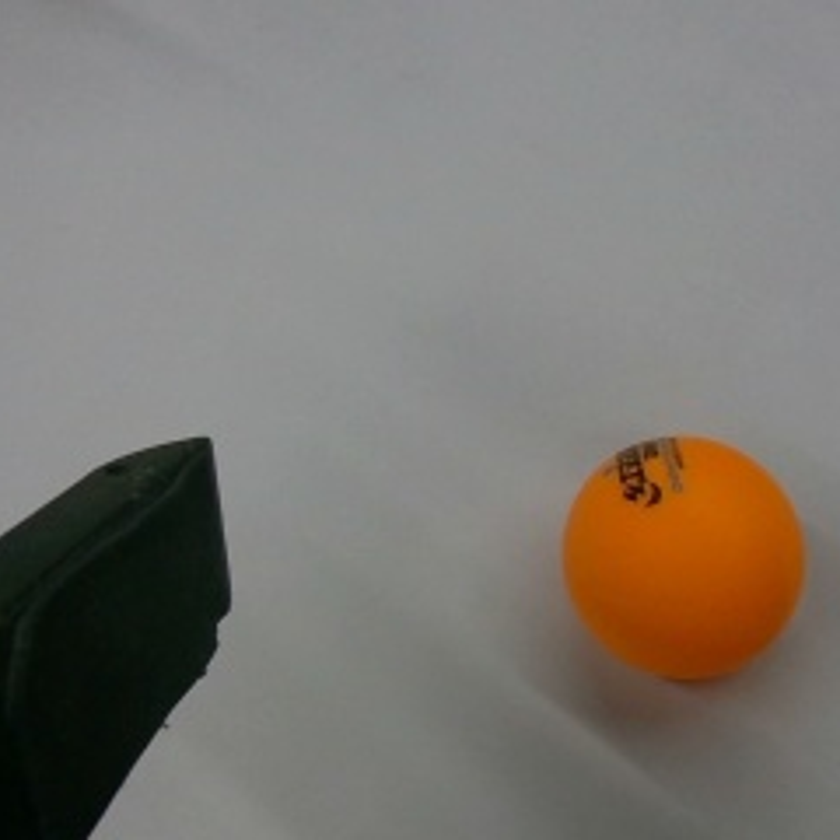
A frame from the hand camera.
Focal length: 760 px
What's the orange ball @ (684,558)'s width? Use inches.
Roughly 1.5 inches.
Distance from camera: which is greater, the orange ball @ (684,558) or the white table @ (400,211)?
The white table.
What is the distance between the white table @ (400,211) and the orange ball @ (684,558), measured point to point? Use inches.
Roughly 5.1 inches.
